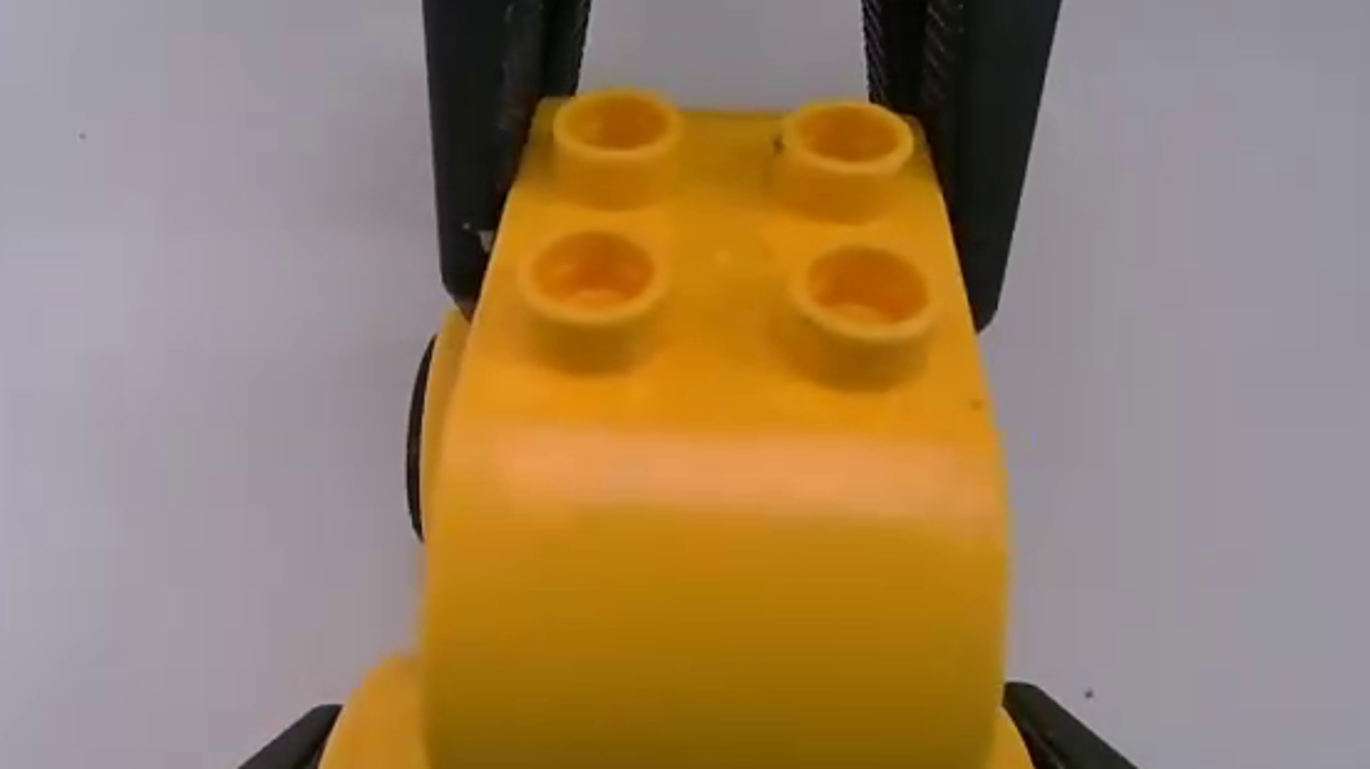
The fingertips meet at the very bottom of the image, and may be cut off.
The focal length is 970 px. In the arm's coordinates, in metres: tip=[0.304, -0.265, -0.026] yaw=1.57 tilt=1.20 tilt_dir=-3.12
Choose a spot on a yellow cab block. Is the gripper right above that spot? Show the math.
Yellow cab block: pixel (716, 512)
Where the gripper would land: (666, 750)
Error right in the image: about 0.005 m
Error up in the image: about -0.006 m (measured parallel to the ground, though from here the point appears above the landing spot)
Image right, in the arm's axes = (cos(yaw), sin(yaw)) = (cos(1.57), sin(1.57)) = (0.001, 1.000)
Image up, in the arm's axes = (-sin(yaw), cos(yaw)) = (-1.000, 0.001)
Move = error right * image right + error up * image up = 0.005 * (0.001, 1.000) + (-0.006) * (-1.000, 0.001) = (0.006, 0.005) m
New position = tip + move = (0.304, -0.265) + (0.006, 0.005) = (0.310, -0.260) m
Distance to move = sqrt(0.006^2 + 0.005^2) = 0.008 m
Lined up (within 0.02 m)? 0.008 < 0.02, so yes
